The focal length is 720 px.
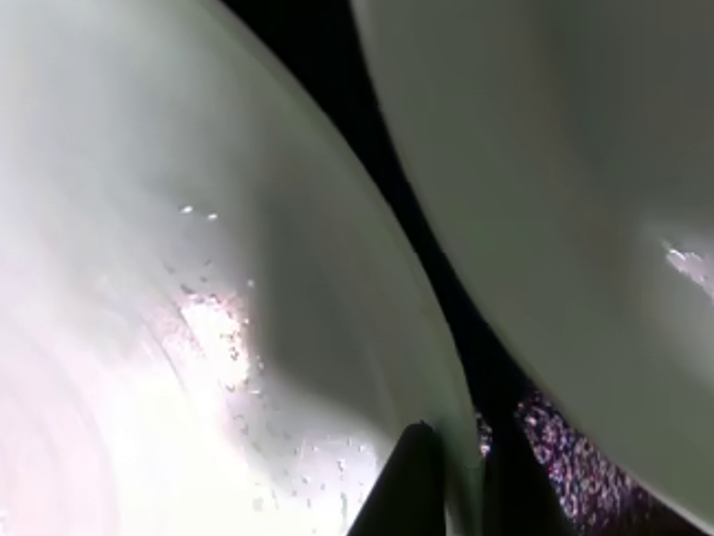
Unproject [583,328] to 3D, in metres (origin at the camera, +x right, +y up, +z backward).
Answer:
(0.029, -0.008, -0.090)

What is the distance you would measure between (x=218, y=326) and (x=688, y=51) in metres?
0.070

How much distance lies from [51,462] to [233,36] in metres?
0.068

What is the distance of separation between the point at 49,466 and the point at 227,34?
6.9 cm

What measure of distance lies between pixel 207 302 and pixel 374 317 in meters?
0.023

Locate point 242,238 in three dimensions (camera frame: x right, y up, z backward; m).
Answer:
(-0.014, 0.004, -0.096)

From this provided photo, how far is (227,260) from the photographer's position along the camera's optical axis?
97 mm

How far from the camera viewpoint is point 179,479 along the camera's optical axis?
4.32 inches

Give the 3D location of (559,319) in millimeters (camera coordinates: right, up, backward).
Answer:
(26, -7, -89)

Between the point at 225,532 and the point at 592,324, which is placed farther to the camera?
the point at 225,532

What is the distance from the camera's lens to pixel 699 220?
86 millimetres

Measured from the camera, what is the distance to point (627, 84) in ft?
0.267

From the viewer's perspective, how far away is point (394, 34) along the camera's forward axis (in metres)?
0.082

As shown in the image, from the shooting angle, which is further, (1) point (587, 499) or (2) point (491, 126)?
(1) point (587, 499)

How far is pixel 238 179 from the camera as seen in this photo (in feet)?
0.304

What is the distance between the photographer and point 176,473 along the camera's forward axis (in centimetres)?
10.9

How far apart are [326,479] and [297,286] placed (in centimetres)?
2.9

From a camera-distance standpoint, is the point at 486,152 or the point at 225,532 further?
the point at 225,532

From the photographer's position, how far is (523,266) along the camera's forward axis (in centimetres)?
8.8

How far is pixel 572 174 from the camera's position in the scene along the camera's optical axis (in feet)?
0.281
